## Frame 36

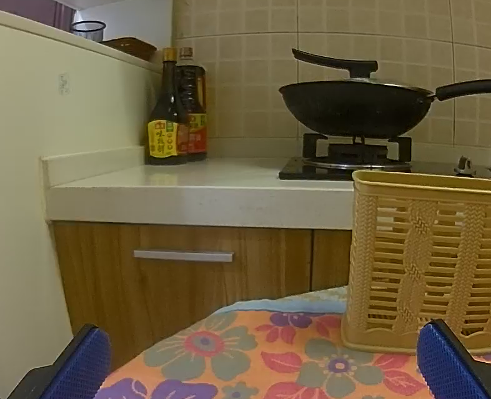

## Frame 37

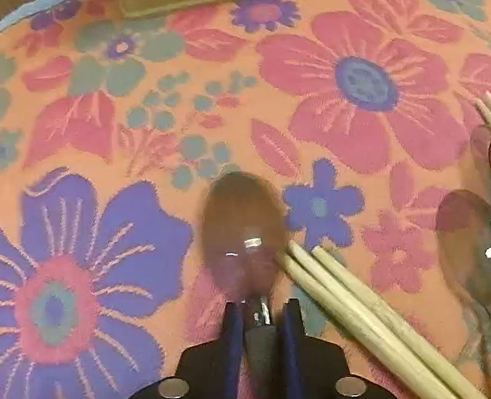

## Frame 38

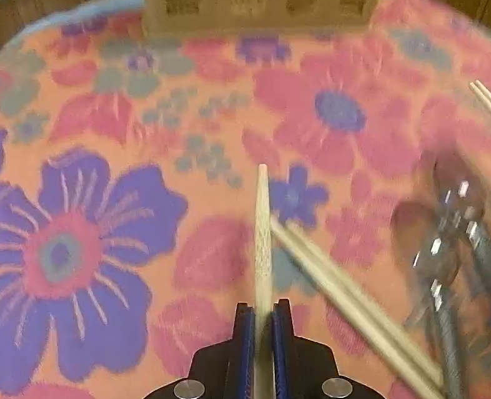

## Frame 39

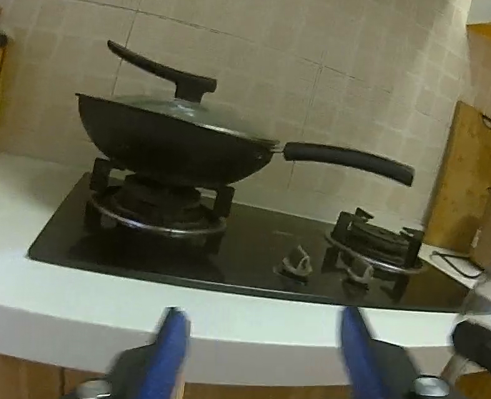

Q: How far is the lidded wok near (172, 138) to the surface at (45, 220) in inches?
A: 7.6 inches
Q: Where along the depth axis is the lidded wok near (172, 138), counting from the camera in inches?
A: 17.8 inches
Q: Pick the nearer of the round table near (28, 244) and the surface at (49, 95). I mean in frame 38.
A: the round table near (28, 244)
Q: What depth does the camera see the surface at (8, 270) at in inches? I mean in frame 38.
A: 6.0 inches
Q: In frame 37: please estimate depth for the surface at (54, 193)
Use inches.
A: 6.2 inches
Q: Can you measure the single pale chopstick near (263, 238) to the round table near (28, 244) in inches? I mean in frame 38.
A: 4.4 inches
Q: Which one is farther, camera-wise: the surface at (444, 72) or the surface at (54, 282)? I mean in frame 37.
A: the surface at (444, 72)
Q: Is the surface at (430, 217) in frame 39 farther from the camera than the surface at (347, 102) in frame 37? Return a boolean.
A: true
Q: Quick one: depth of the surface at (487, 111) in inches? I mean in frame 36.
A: 37.2 inches
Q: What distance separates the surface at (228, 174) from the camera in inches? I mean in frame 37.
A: 6.2 inches
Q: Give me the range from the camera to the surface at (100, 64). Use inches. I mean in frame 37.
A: 7.7 inches
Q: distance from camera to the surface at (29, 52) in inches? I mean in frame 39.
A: 28.0 inches
